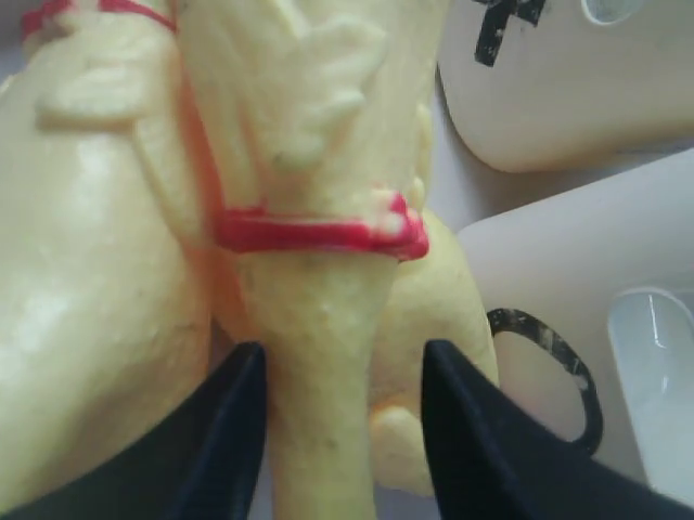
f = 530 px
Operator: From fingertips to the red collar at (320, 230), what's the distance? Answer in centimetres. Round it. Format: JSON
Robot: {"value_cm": 4}
